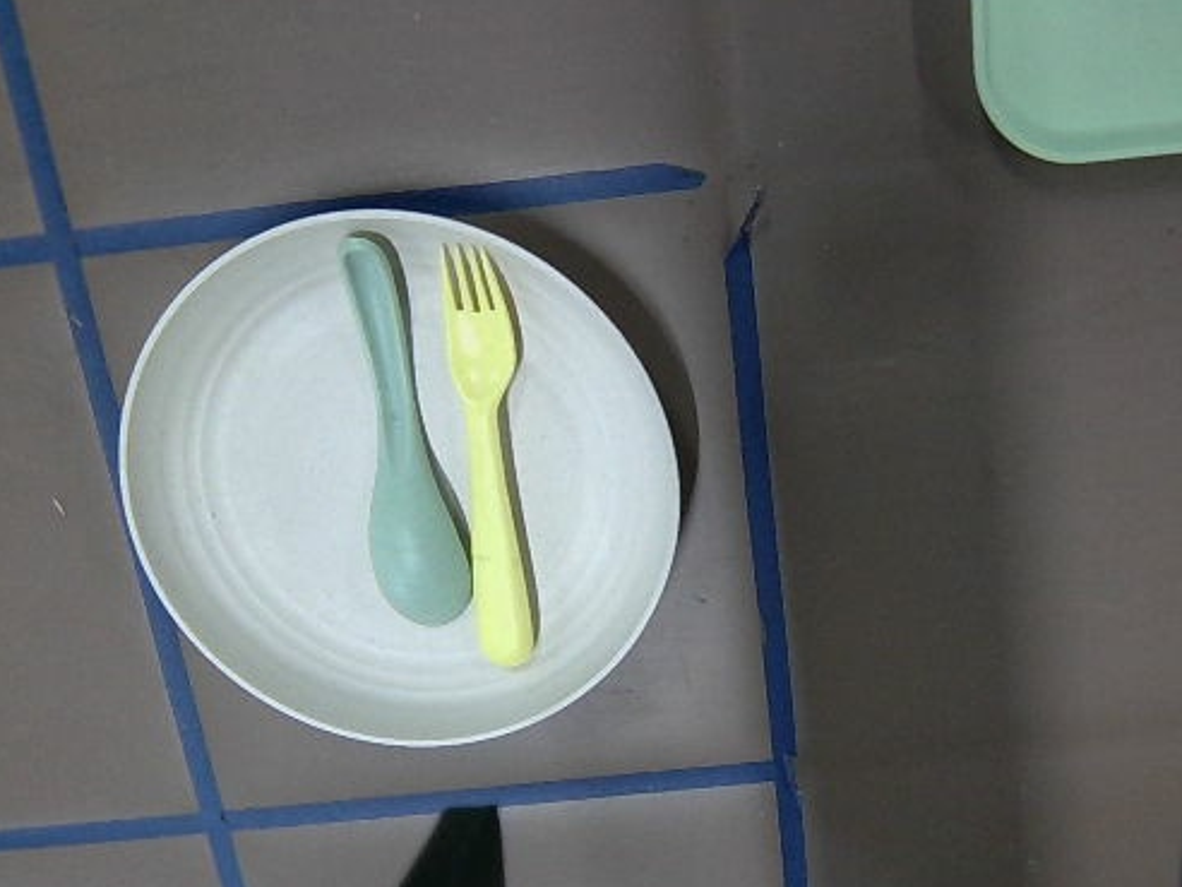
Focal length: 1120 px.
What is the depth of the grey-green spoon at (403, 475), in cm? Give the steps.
Physical size ~ 14.9 cm
Edge pixels: (356, 240), (434, 626)
Apparent size = sqrt((434 - 356)**2 + (626 - 240)**2) = 394 px
Depth = focal length * physical size / apparent size = 1120 * 14.9 / 394 = 42.4 cm
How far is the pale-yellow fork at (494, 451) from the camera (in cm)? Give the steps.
Physical size ~ 16.0 cm
Edge pixels: (474, 245), (516, 666)
Apparent size = sqrt((516 - 474)**2 + (666 - 245)**2) = 423 px
Depth = focal length * physical size / apparent size = 1120 * 16.0 / 423 = 42.4 cm
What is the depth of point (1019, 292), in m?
0.41
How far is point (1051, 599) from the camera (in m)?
0.44
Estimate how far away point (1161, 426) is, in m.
0.42
